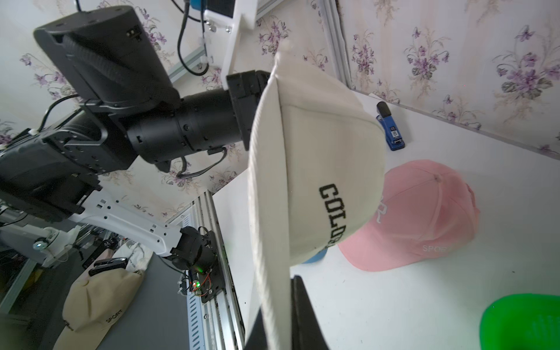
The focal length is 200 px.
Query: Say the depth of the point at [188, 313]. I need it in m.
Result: ~0.522m
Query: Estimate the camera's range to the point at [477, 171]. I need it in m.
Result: ~0.431m
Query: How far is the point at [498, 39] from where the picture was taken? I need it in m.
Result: ~0.390m
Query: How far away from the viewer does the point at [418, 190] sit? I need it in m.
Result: ~0.350m
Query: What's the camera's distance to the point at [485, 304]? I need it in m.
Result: ~0.309m
